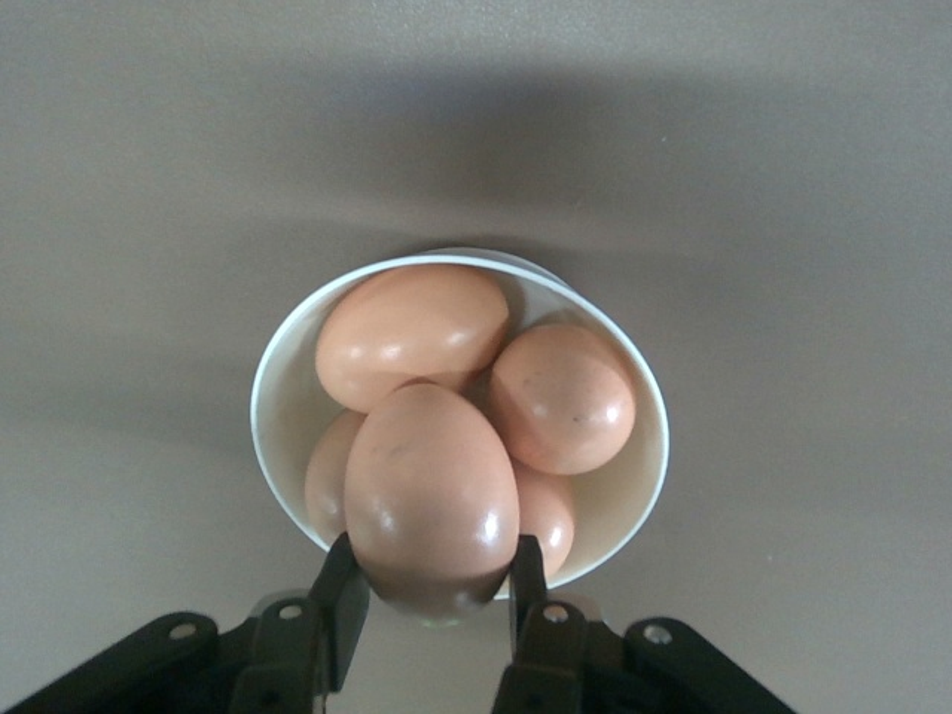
Is the gripper opening of 7 cm too narrow to fit around the topmost egg?
A) No B) Yes
Answer: A)
Considering the location of the topmost egg at pixel x=427, y=323, what displacement along the camera's left/right, up/down and forward/back would the bowl at pixel x=292, y=409 need to reach it?
A) right by 4.4 cm, down by 2.5 cm, back by 2.2 cm B) left by 4.4 cm, down by 2.5 cm, back by 2.2 cm C) right by 4.4 cm, up by 2.5 cm, back by 2.2 cm D) left by 4.4 cm, up by 2.5 cm, back by 2.2 cm
Answer: C)
